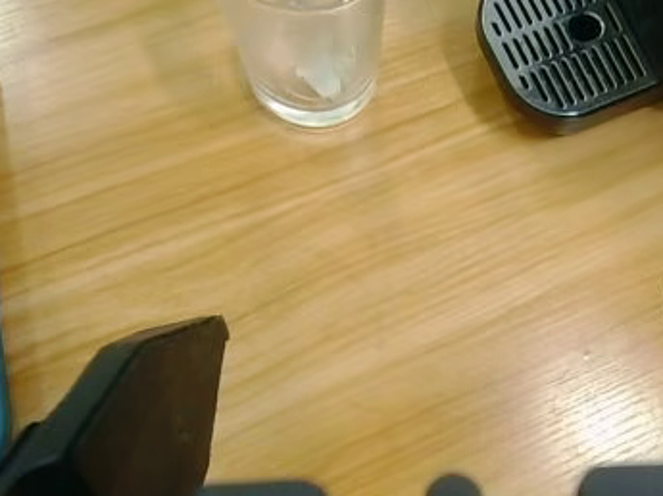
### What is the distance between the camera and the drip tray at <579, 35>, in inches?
12 inches

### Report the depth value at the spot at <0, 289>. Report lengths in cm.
29 centimetres

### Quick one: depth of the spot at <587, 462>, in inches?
10 inches

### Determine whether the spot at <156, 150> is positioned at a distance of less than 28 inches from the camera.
Yes

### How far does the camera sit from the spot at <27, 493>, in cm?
7 centimetres

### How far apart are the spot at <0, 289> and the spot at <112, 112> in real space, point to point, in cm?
10 centimetres

